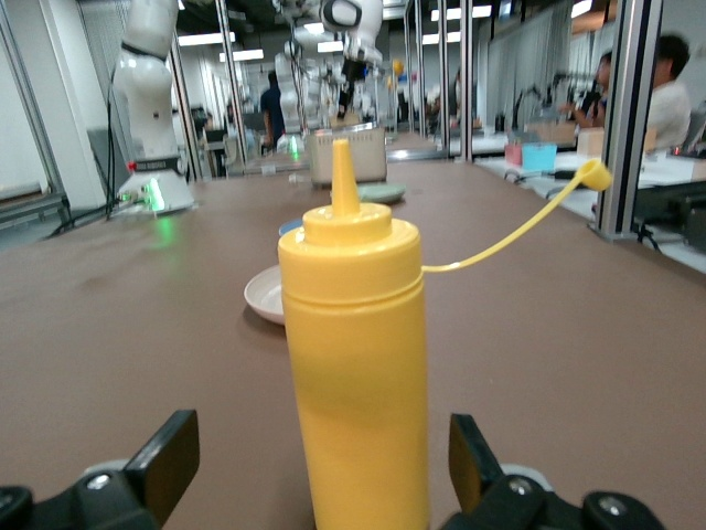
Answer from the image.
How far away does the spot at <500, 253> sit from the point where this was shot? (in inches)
25.1 inches.

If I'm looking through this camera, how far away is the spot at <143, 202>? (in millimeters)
1145 millimeters.

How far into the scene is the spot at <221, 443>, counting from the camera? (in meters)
0.301 meters.

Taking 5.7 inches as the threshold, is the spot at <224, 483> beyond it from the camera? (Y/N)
Y.

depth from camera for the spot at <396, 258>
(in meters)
0.159 meters.

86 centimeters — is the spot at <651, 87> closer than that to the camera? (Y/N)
Y.

